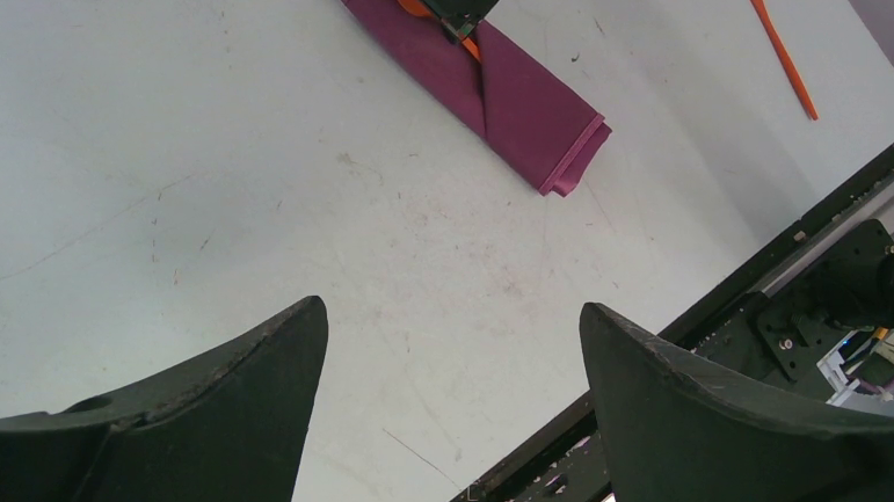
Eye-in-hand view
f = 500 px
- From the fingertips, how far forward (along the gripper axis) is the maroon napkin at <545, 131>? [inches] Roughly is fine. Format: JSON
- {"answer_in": 11}
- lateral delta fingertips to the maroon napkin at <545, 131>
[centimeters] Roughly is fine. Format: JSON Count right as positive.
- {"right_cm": 8}
